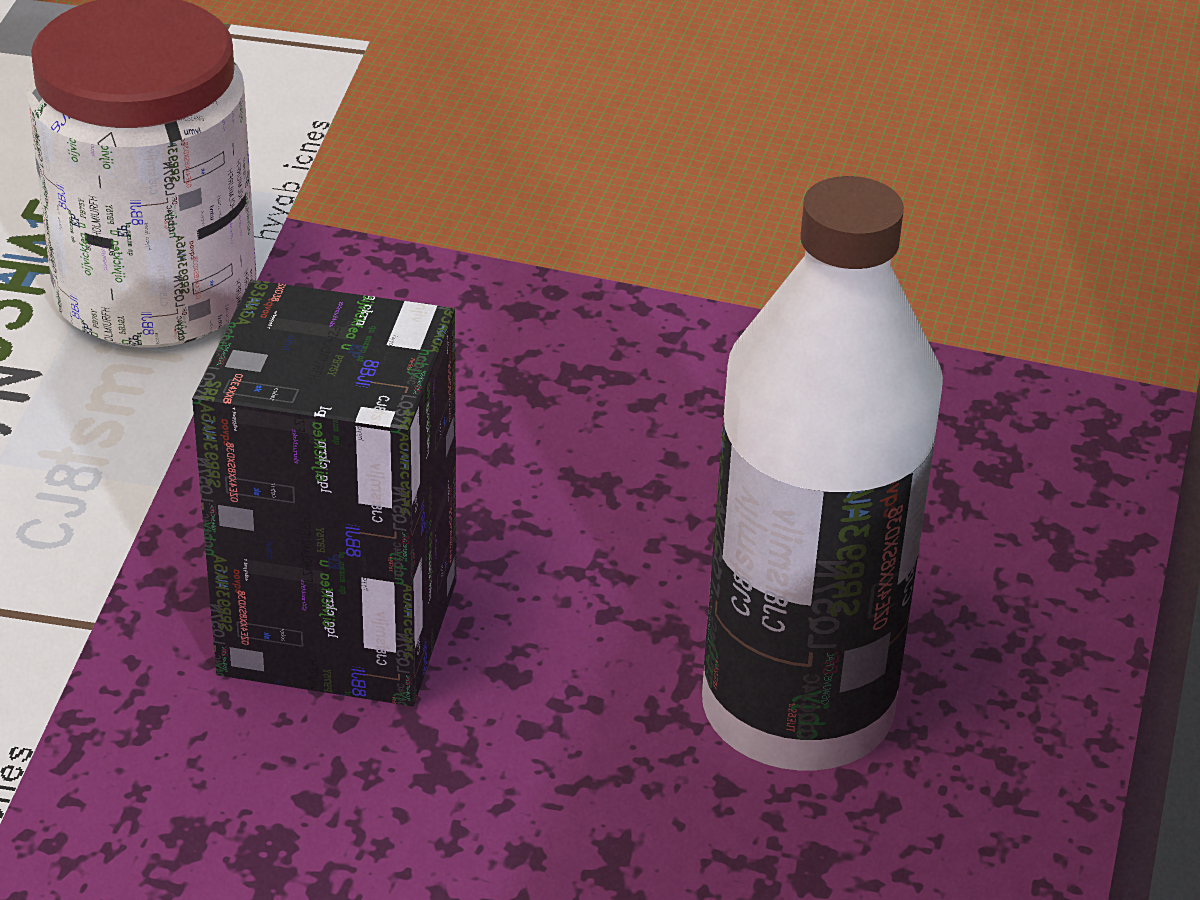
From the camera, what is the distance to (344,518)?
872 millimetres

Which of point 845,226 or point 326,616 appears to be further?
point 326,616

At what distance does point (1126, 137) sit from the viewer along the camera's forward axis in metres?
2.497

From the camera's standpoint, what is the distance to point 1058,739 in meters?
0.921

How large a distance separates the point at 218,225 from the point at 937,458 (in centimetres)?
29.6

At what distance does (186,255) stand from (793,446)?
324mm

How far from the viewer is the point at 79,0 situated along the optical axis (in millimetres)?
2628

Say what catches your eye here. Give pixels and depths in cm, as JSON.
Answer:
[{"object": "bottle", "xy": [821, 494], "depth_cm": 82.6}, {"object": "box", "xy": [329, 489], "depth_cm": 86.5}]

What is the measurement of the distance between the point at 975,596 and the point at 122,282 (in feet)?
1.158

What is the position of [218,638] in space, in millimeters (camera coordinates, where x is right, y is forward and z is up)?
(-132, 919, -65)

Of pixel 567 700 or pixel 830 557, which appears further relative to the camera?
pixel 567 700

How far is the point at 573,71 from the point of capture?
2.556 metres

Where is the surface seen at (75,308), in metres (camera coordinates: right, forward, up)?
(-0.210, 1.065, 0.057)

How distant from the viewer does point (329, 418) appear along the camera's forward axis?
0.845 meters

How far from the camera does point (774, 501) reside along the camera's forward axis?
2.739ft

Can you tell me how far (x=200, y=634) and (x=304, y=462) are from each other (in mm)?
117

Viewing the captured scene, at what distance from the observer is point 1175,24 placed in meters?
2.657

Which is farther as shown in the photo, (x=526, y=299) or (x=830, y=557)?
(x=526, y=299)
